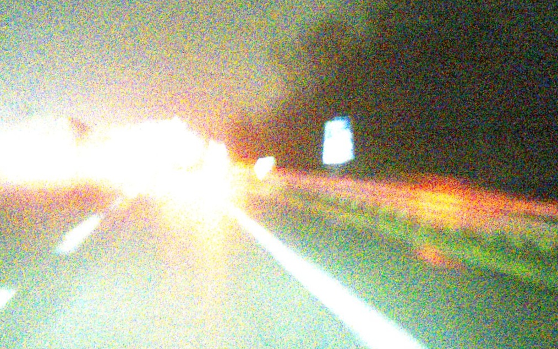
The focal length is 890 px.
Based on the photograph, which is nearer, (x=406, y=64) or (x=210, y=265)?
(x=210, y=265)

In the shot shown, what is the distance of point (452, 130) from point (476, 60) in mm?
2271

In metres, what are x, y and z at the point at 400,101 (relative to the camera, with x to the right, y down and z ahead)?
(5.00, -2.91, 37.49)

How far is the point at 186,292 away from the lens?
405 inches

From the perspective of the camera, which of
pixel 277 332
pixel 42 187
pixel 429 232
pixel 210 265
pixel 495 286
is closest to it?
pixel 277 332

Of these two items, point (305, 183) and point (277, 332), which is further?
point (305, 183)

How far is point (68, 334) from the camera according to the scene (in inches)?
300

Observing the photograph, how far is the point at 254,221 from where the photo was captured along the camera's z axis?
22.4m

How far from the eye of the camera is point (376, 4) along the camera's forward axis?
130 ft

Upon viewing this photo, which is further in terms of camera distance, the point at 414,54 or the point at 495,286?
the point at 414,54

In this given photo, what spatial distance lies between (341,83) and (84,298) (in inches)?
1143

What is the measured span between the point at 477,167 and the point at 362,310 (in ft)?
65.6

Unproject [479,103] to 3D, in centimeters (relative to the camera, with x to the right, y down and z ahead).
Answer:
(618, -209, 2829)

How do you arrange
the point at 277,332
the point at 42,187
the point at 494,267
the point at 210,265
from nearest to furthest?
the point at 277,332
the point at 210,265
the point at 494,267
the point at 42,187

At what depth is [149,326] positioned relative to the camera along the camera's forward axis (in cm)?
816

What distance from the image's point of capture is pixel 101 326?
321 inches

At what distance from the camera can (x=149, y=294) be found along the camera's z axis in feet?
32.9

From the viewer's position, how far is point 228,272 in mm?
11975

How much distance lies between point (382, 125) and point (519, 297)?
27.5 metres

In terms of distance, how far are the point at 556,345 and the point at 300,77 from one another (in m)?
30.7

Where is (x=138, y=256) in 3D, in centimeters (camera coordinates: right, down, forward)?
(-222, 124, 1388)

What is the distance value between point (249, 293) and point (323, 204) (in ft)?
91.5

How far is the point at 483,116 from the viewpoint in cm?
2857
